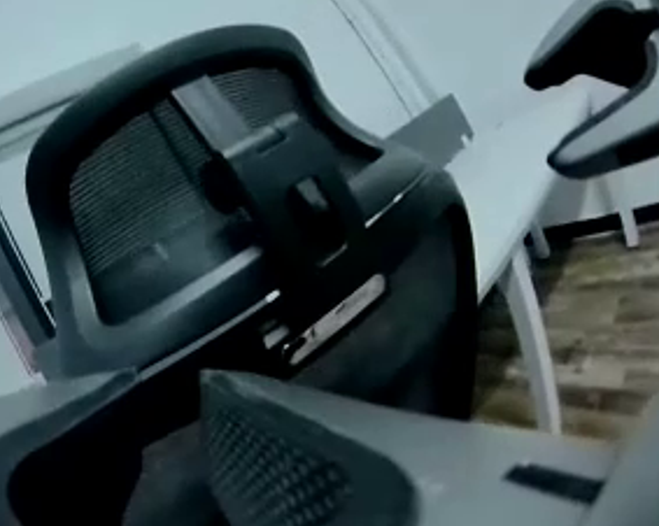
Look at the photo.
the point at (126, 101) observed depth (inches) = 7
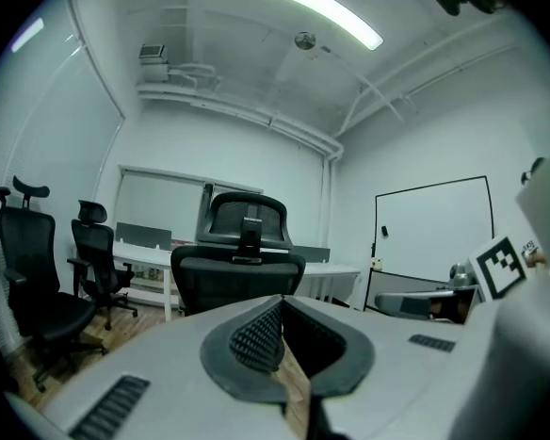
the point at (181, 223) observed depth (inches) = 73
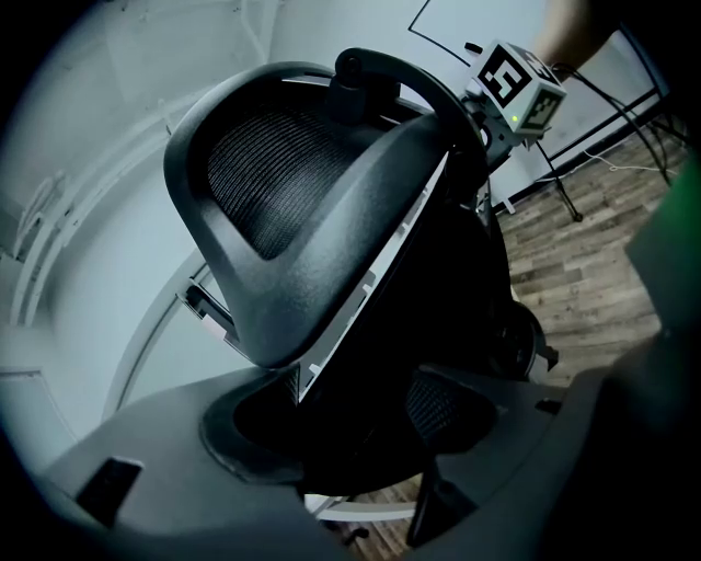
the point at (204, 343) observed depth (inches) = 33
